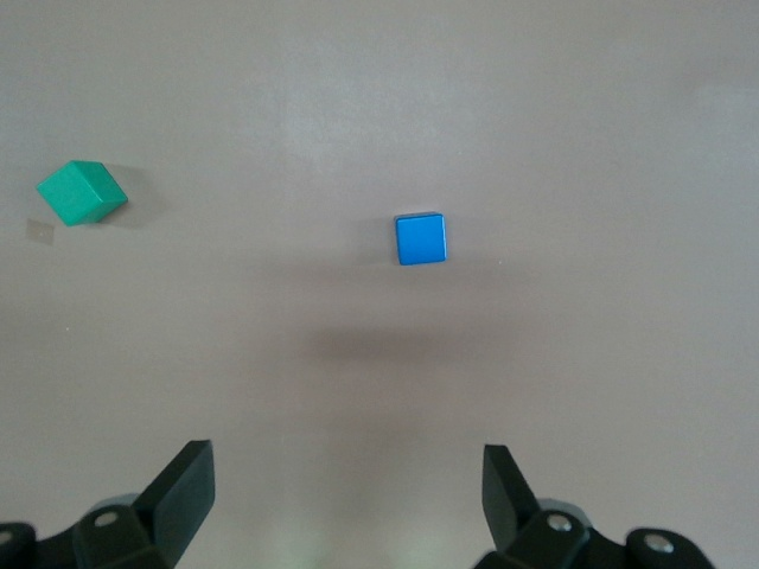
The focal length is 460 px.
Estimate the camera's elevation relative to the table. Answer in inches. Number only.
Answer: 20.7
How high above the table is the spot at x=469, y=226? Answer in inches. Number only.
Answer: 0.0
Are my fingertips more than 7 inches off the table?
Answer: Yes
